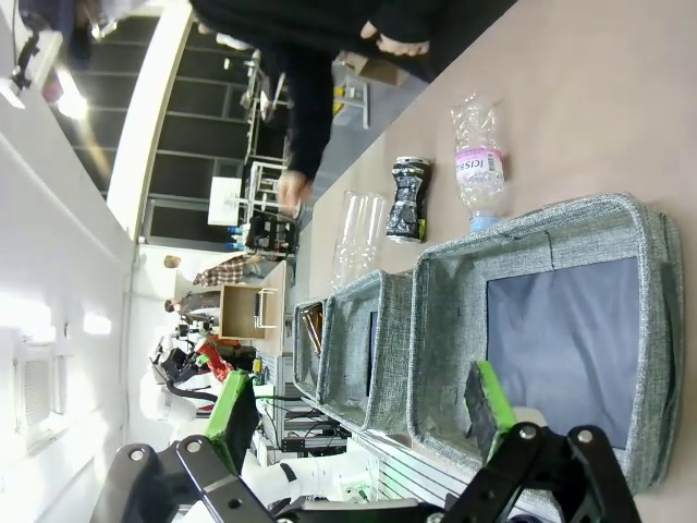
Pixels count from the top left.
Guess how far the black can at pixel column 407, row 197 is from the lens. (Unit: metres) About 0.6 metres
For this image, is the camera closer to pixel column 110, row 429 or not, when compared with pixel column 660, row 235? No
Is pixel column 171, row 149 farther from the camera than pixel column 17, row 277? Yes
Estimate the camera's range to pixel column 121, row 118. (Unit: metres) About 4.9 metres
